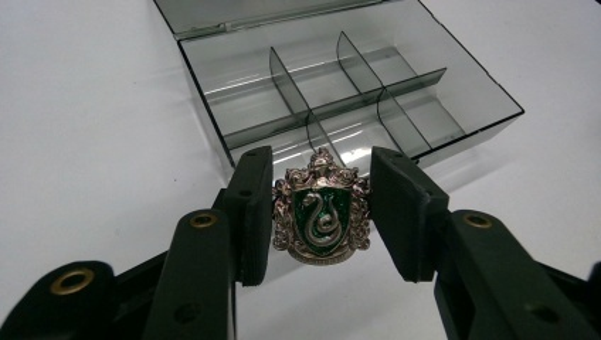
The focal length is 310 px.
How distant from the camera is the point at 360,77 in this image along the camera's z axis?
230 mm

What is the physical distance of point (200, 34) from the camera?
0.186 metres

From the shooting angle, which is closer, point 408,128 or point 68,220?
point 68,220

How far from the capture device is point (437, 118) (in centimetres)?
23.6

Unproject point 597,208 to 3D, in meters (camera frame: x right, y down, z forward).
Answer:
(0.214, 0.028, 0.221)

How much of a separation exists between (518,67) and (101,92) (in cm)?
34.8

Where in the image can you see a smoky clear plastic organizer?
[355, 85]

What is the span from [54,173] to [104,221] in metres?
0.044

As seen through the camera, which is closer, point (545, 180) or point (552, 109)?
point (545, 180)

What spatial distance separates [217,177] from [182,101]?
65mm

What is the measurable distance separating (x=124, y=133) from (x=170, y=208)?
6.1cm

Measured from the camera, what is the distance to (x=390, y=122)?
0.218 metres

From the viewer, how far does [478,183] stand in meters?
0.215

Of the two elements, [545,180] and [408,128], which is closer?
[408,128]

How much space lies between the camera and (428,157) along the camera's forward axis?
174 millimetres

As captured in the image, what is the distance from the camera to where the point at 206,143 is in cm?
19.9

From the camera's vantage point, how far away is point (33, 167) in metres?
0.176

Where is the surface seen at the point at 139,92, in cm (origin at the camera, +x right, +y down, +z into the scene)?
(-11.1, -5.3, 21.0)

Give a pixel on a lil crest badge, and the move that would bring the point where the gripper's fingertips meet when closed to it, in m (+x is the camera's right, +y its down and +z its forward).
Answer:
[322, 214], offset (-0.003, 0.011, -0.019)
